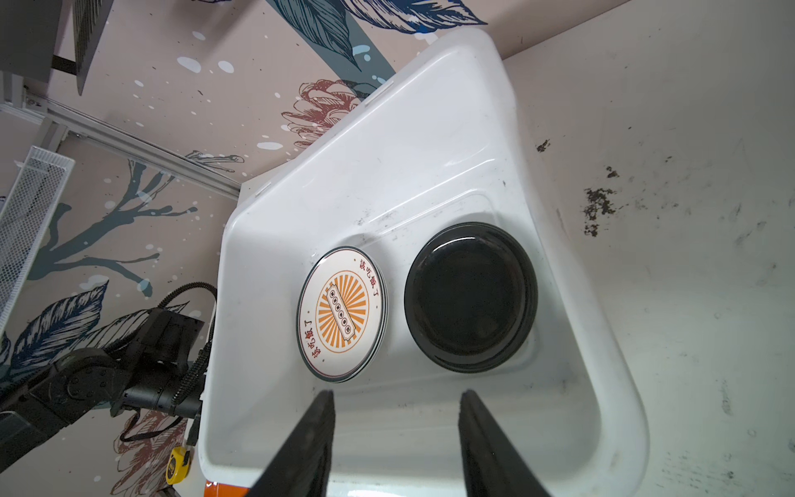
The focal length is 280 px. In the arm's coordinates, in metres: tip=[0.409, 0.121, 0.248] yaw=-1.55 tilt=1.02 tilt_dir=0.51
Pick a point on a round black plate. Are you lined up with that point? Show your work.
Round black plate: pixel (470, 299)
Going straight down, the gripper lands at: (540, 377)
Offset right in the picture ≈ -0.053 m
Offset up in the picture ≈ 0.073 m
Picture right, in the arm's axes = (cos(yaw), sin(yaw)) = (cos(-1.55), sin(-1.55)) = (0.021, -1.000)
Picture up, in the arm's axes = (-sin(yaw), cos(yaw)) = (1.000, 0.021)
Move = offset right × picture right + offset up × picture up = -0.053 × (0.021, -1.000) + 0.073 × (1.000, 0.021) = (0.072, 0.055) m
Goal = tip + move = (0.409, 0.121) + (0.072, 0.055) = (0.481, 0.176) m
Distance to move = √(0.072² + 0.055²) = 0.091 m
Lined up (within 0.02 m)? 0.091 ≥ 0.02, so no
